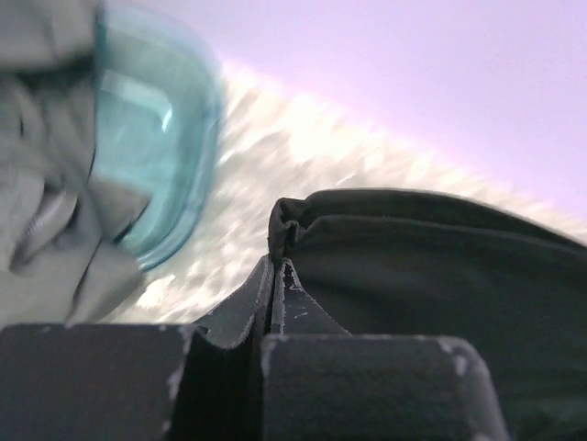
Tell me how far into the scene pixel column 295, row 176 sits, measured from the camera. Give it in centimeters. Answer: 47.2 centimeters.
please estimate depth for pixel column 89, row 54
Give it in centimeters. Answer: 35.4 centimeters.
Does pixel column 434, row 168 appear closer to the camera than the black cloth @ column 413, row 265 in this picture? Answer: Nope.
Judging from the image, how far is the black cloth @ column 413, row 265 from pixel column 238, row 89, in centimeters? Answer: 33.5 centimeters.
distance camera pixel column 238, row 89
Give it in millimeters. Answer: 474 millimeters.
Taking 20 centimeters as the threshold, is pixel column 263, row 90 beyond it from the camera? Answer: Yep.
